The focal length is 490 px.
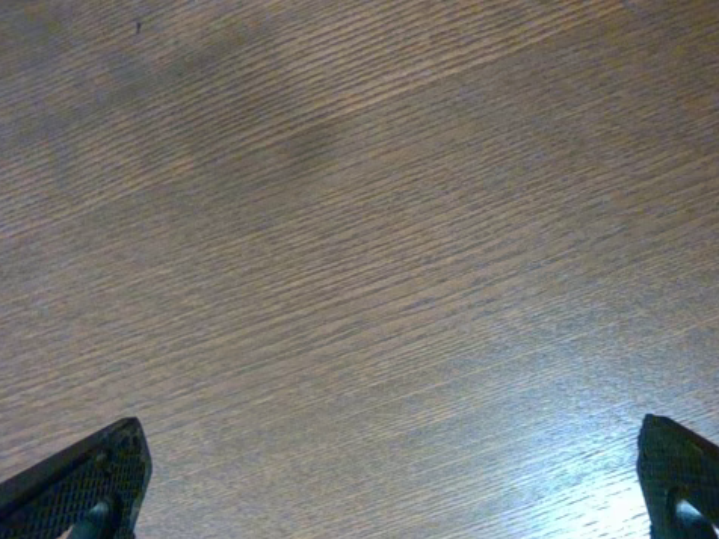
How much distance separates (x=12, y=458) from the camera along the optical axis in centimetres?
22.5

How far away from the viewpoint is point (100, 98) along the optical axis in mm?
219

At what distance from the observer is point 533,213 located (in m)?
0.21

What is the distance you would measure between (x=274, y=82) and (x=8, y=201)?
13.0 cm

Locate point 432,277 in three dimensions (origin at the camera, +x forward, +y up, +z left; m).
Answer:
(0.212, -0.003, -0.032)

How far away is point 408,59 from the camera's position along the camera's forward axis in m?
0.21

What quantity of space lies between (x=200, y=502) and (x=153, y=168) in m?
0.15

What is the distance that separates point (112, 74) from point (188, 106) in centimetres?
3.7

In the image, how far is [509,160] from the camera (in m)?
0.21

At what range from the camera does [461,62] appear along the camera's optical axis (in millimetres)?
209

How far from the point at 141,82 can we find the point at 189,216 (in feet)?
0.21

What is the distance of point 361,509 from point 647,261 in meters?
0.17

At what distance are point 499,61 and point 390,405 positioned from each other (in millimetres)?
157

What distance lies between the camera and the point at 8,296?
0.22 metres

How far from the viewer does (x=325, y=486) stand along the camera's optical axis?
0.22m

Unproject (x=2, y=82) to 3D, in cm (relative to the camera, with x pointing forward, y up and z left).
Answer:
(22.2, 8.3, 15.8)

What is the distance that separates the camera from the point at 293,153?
0.703 feet

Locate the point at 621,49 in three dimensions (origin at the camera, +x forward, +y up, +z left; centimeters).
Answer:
(20.4, 9.5, -11.3)
